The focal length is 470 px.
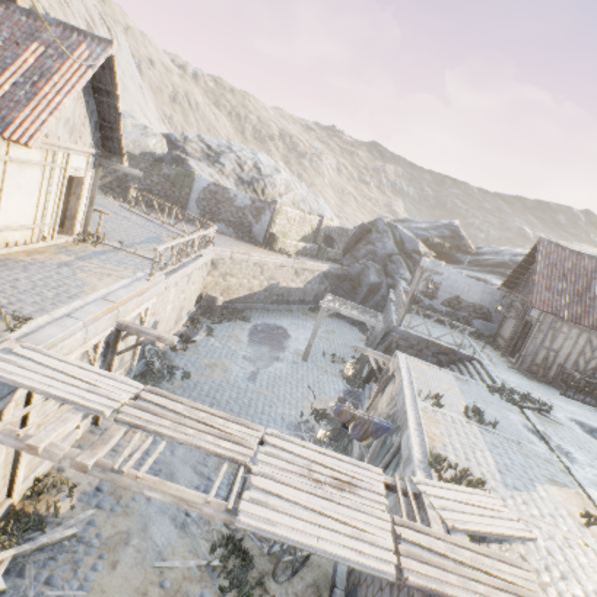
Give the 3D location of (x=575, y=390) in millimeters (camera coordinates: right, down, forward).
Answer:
(11603, 3894, 19079)

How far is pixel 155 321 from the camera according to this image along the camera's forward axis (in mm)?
16327

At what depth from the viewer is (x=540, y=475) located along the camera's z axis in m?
10.3

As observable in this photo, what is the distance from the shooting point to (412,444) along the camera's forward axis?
30.8 feet

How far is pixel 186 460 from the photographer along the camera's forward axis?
11955mm

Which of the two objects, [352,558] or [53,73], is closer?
[352,558]

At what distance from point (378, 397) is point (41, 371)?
39.8 feet

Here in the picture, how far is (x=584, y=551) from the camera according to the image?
7.69 metres

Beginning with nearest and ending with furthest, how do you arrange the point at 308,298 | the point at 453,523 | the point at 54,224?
the point at 453,523, the point at 54,224, the point at 308,298

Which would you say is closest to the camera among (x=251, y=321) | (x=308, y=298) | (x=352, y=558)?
(x=352, y=558)

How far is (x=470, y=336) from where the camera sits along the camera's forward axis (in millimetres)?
26323

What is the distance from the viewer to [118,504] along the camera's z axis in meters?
9.71

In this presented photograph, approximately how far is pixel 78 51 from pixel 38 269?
5.71 meters

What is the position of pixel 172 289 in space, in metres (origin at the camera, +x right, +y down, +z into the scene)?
(-4.66, -0.26, 17.55)

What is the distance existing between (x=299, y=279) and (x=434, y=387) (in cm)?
1870

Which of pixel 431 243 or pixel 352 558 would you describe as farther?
pixel 431 243

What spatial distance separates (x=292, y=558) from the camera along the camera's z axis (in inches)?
351

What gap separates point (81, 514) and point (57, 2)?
73.7 metres

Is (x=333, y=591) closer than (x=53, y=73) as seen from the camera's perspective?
Yes

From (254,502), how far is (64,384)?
339cm

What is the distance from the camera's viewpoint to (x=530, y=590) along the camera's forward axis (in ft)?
18.9

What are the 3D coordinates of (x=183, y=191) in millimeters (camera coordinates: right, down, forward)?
(-7686, -6986, 32123)

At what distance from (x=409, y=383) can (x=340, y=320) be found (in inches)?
823
